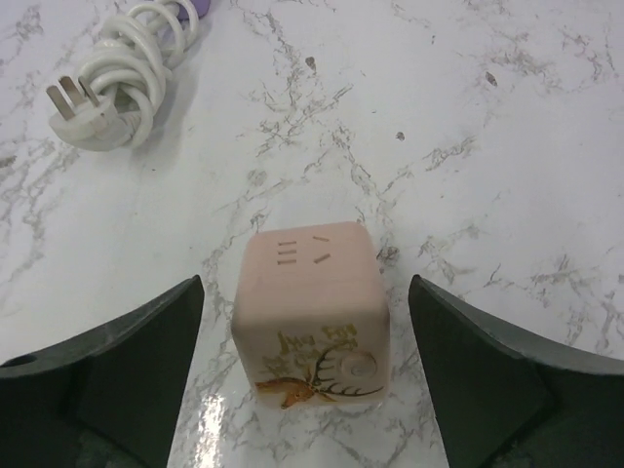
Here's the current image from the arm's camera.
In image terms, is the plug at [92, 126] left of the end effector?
Yes.
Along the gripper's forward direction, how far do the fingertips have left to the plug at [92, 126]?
9.7 cm in the pointing direction.
